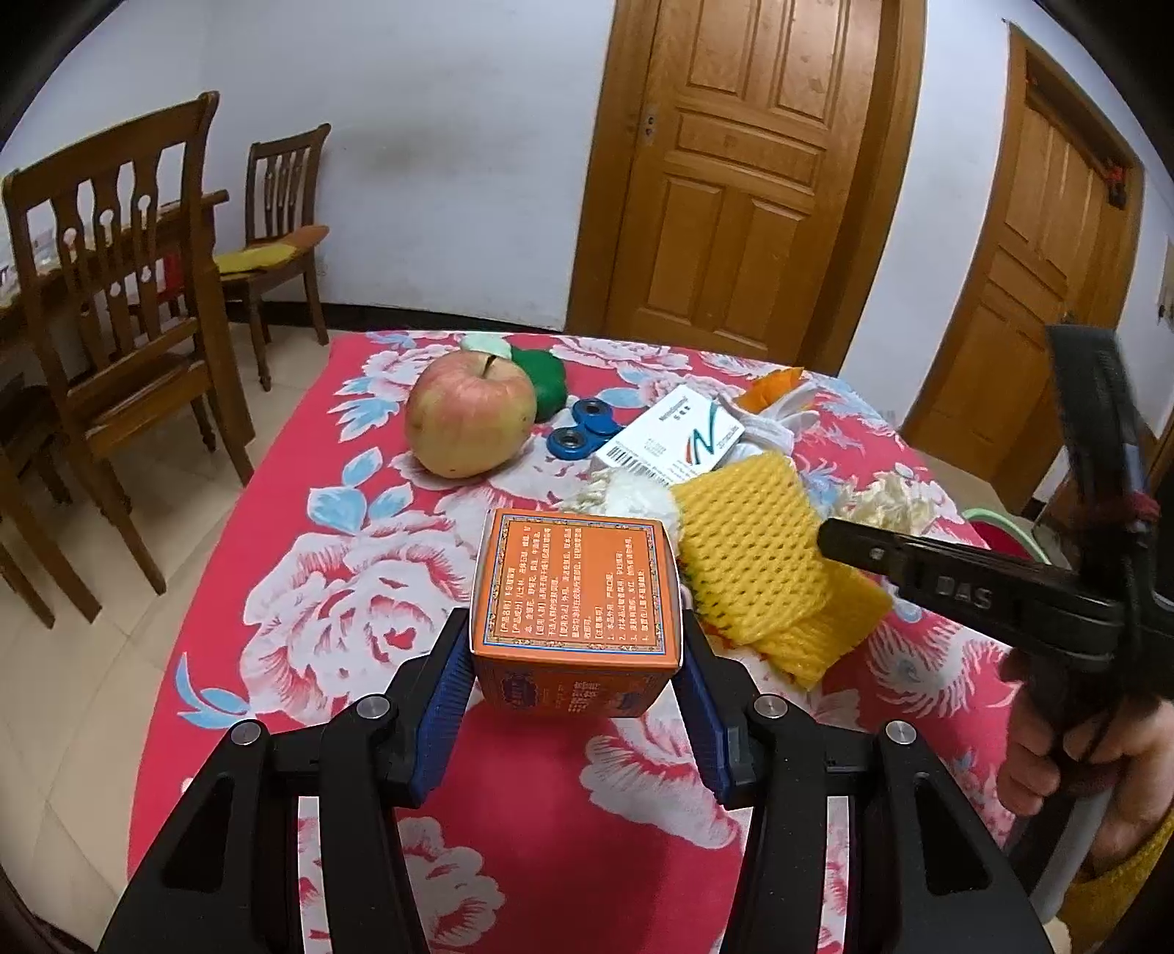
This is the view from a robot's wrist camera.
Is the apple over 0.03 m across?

Yes.

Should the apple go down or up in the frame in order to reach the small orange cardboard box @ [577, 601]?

Down.

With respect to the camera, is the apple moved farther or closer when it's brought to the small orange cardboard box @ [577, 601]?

Closer.

